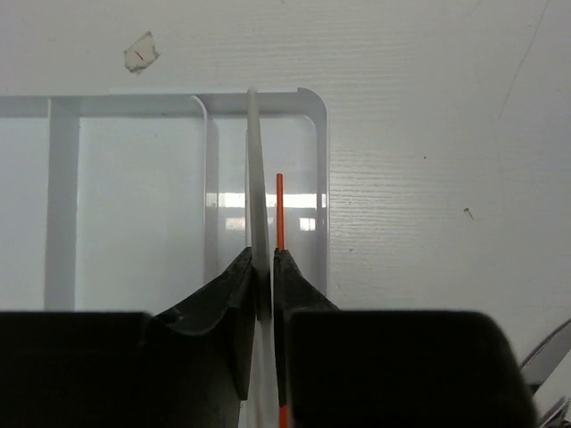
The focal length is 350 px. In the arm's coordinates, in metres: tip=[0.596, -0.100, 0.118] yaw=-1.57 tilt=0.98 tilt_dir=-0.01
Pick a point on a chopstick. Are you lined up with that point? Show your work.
Chopstick: pixel (279, 209)
Spot straight below the gripper: (269, 254)
Gap right in the image ≈ 0.008 m
Gap up in the image ≈ 0.031 m
Image right, in the arm's axes = (cos(yaw), sin(yaw)) = (cos(-1.57), sin(-1.57)) = (0.001, -1.000)
Image up, in the arm's axes = (-sin(yaw), cos(yaw)) = (1.000, 0.001)
Move = gap right × image right + gap up × image up = 0.008 × (0.001, -1.000) + 0.031 × (1.000, 0.001) = (0.031, -0.008) m
Target = tip + move = (0.596, -0.100) + (0.031, -0.008) = (0.627, -0.108) m
Distance to move = √(0.031² + (-0.008)²) = 0.032 m
Lined up (within 0.02 m)? 0.032 ≥ 0.02, so no
